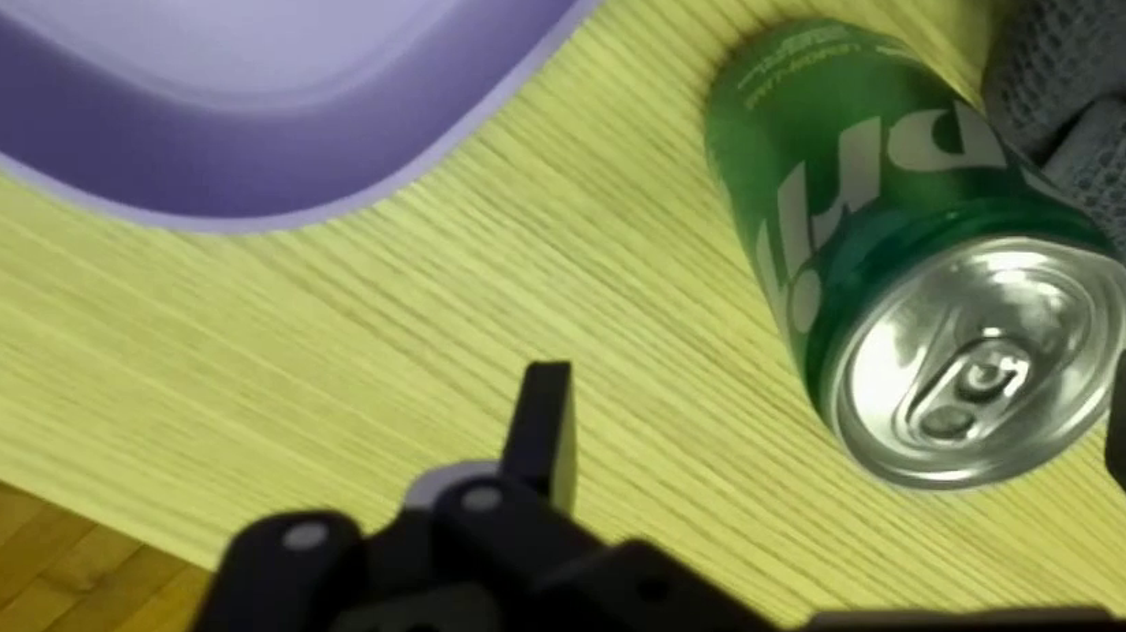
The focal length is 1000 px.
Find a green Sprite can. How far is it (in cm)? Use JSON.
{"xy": [947, 283], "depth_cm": 16.4}
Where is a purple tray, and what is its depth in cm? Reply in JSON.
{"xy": [205, 3], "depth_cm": 21.7}
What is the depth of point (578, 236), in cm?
26.4
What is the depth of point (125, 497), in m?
0.288
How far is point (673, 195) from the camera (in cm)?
26.1
